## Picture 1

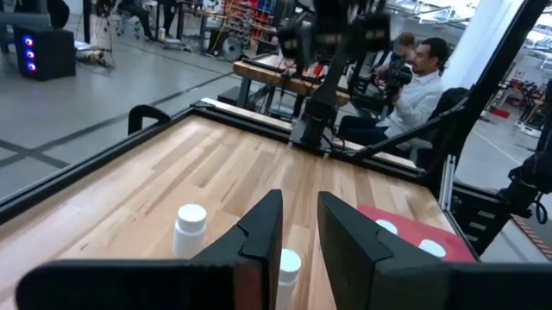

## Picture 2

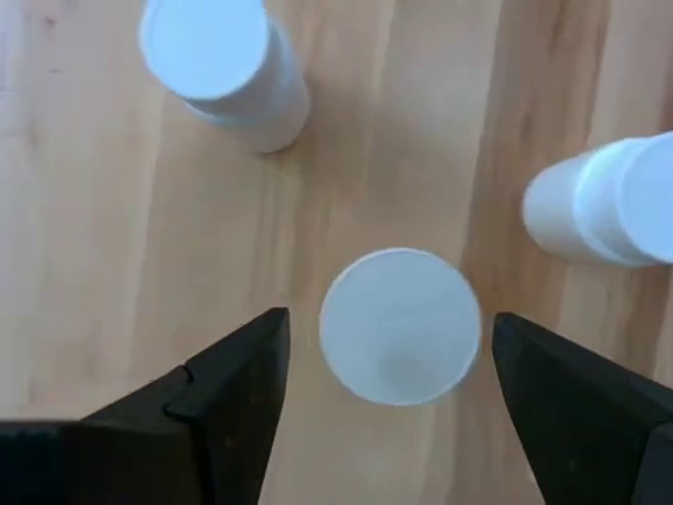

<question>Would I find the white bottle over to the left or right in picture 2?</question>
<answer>right</answer>
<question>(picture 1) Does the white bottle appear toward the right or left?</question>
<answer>left</answer>
